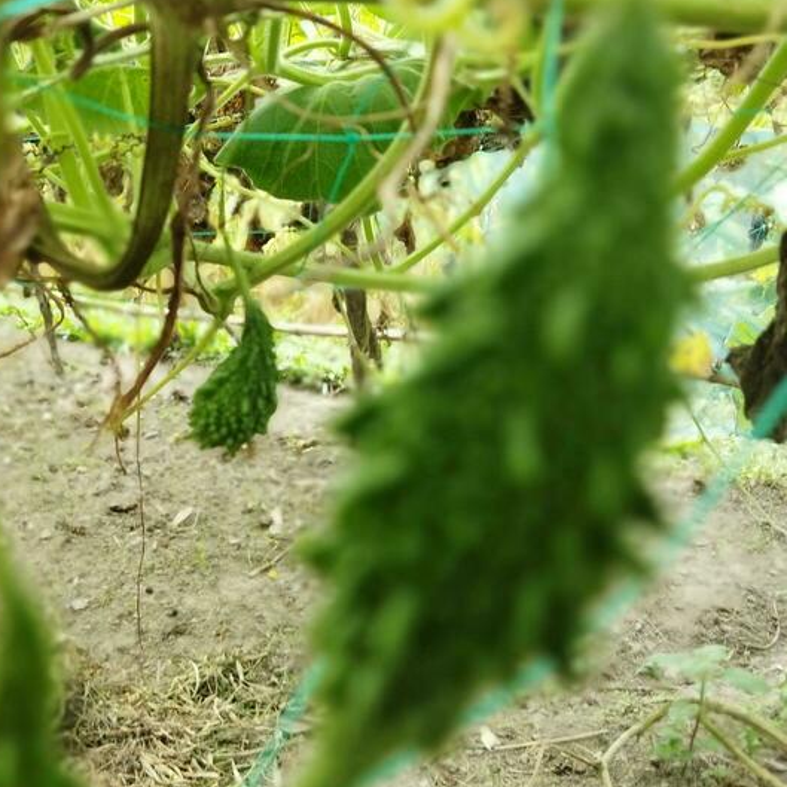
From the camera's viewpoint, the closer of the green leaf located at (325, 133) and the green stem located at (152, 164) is the green stem.
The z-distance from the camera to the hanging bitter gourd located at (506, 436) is 33.1 centimeters.
